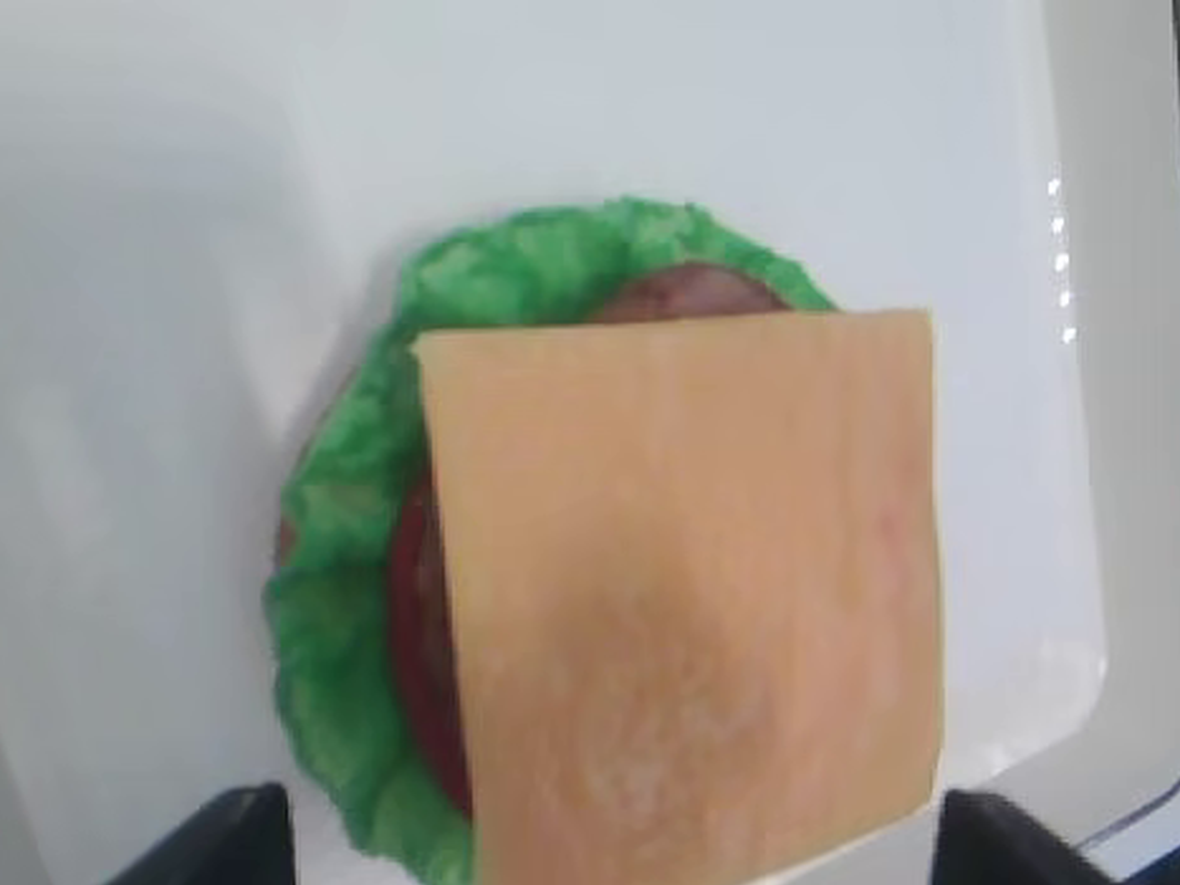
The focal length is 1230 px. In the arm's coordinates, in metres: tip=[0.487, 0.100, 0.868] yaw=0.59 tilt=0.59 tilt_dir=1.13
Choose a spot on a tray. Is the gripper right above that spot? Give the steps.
Tray: at (77, 838)
Where the gripper would land: (467, 757)
Offset right in the picture: about -0.037 m
Offset up in the picture: about -0.018 m
Picture right, in the arm's axes = (cos(yaw), sin(yaw)) = (cos(0.59), sin(0.59)) = (0.831, 0.556)
Picture up, in the arm's axes = (-sin(yaw), cos(yaw)) = (-0.556, 0.831)
Move = offset right * picture right + offset up * picture up = -0.037 * (0.831, 0.556) + (-0.018) * (-0.556, 0.831) = (-0.021, -0.036) m
Goal = tip + move = (0.487, 0.100) + (-0.021, -0.036) = (0.466, 0.064) m
Length of the move = sqrt((-0.021)^2 + (-0.036)^2) = 0.042 m
Lined up (within 0.02 m)? 0.042 >= 0.02, so no
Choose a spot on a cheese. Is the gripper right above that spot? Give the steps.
Cheese: at (680, 635)
Where the gripper would land: (467, 757)
Offset right in the picture: about 0.032 m
Offset up in the picture: about 0.012 m
Picture right, in the arm's axes = (cos(yaw), sin(yaw)) = (cos(0.59), sin(0.59)) = (0.831, 0.556)
Picture up, in the arm's axes = (-sin(yaw), cos(yaw)) = (-0.556, 0.831)
Move = offset right * picture right + offset up * picture up = 0.032 * (0.831, 0.556) + 0.012 * (-0.556, 0.831) = (0.020, 0.028) m
Goal = tip + move = (0.487, 0.100) + (0.020, 0.028) = (0.507, 0.128) m
Length of the move = sqrt(0.020^2 + 0.028^2) = 0.034 m
Lined up (within 0.02 m)? 0.034 >= 0.02, so no
